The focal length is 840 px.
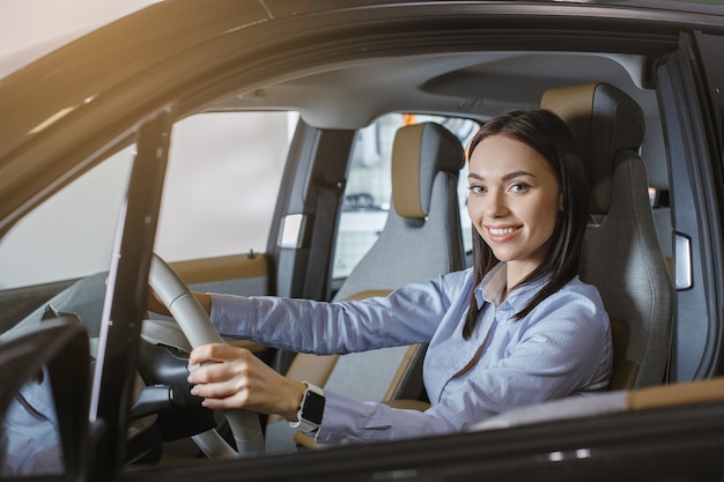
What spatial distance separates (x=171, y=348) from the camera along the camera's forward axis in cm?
144

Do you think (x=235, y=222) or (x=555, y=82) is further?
(x=235, y=222)

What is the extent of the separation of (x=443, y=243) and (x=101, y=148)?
1676mm

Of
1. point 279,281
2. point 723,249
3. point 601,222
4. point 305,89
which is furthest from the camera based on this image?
point 279,281

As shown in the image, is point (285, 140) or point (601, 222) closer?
point (601, 222)

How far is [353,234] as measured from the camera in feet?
16.1

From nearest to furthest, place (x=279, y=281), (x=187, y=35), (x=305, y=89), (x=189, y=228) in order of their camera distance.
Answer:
1. (x=187, y=35)
2. (x=305, y=89)
3. (x=279, y=281)
4. (x=189, y=228)

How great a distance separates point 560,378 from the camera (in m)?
1.46

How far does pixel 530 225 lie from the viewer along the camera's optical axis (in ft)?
5.31

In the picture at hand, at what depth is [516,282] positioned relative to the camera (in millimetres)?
1729

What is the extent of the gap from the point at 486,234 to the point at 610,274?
0.29m

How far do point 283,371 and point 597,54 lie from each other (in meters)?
1.70

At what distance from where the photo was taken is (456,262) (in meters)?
2.52

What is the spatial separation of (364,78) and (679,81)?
3.87 feet

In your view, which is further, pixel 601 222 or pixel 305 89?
pixel 305 89

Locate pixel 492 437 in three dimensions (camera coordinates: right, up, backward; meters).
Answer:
(0.15, -0.22, -0.94)

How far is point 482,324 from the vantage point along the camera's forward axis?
1773mm

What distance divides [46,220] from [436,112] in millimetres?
2183

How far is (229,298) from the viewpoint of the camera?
179 centimetres

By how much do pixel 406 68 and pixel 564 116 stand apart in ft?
2.53

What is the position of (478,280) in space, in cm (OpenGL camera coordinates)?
(26, -9, -185)

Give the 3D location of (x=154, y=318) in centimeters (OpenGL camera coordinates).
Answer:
(-36, -14, -146)

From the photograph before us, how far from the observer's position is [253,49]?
1.08m
